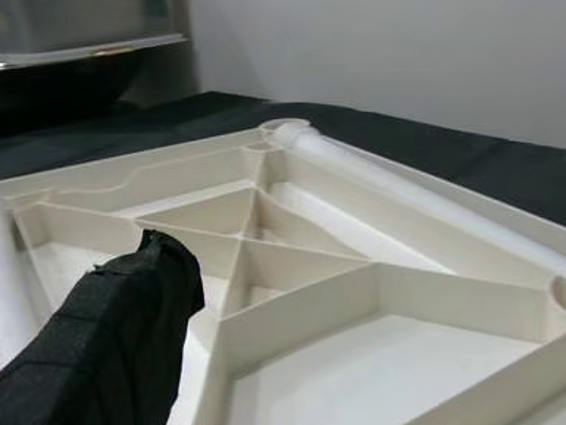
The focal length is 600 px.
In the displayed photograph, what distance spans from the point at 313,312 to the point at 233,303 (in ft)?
0.151

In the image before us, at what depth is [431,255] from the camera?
392mm

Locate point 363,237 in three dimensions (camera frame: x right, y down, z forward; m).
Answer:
(0.058, 0.018, 0.421)

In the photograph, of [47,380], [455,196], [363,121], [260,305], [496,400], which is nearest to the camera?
[47,380]

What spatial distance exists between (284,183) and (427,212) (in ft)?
0.560

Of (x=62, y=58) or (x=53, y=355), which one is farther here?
(x=62, y=58)

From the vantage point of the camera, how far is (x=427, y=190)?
17.14 inches

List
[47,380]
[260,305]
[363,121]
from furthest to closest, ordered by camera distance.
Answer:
1. [363,121]
2. [260,305]
3. [47,380]

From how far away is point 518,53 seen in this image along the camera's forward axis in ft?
2.160

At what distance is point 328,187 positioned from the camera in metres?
0.502

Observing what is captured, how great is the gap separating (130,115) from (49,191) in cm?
37.6

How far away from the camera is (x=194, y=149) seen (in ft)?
1.875

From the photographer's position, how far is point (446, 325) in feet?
1.073

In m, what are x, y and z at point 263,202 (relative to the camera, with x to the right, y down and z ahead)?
(-0.013, -0.008, 0.451)

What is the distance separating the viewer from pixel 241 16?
88.8 centimetres

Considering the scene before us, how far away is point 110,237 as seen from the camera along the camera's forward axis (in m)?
0.442

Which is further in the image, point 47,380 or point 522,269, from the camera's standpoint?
point 522,269

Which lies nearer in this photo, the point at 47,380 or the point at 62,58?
the point at 47,380

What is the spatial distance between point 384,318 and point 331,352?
42 millimetres

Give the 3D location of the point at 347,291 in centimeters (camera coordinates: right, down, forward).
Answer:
(3.7, 4.4, 33.4)

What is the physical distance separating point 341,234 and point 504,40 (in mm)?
386

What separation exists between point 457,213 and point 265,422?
0.661ft

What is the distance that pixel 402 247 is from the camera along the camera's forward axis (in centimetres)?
40.2
